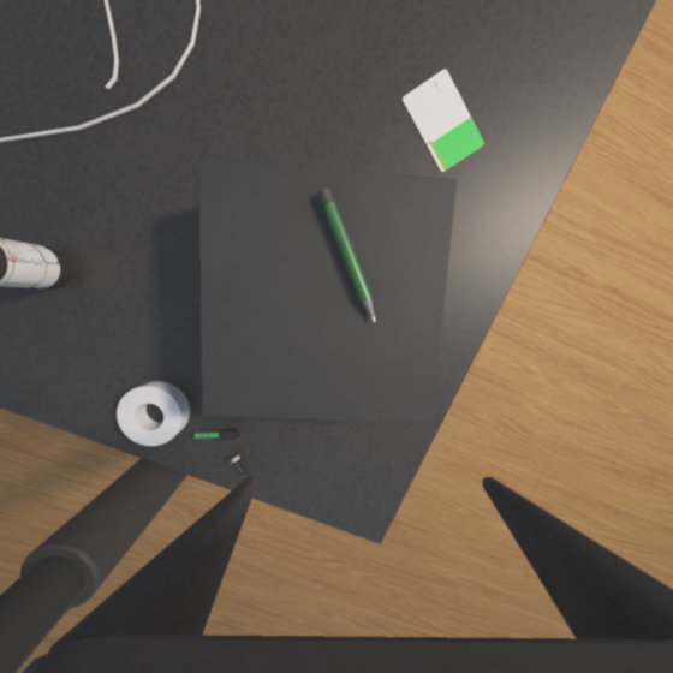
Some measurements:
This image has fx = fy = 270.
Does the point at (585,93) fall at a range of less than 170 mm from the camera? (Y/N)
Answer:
N
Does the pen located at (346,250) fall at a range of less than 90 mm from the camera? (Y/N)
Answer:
N
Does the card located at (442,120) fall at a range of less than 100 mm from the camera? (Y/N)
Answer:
N
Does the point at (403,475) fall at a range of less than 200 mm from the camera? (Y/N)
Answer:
N
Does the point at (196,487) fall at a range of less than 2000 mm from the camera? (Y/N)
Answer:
Y
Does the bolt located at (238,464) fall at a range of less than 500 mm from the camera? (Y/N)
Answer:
Y
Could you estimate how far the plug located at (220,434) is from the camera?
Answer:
313 mm
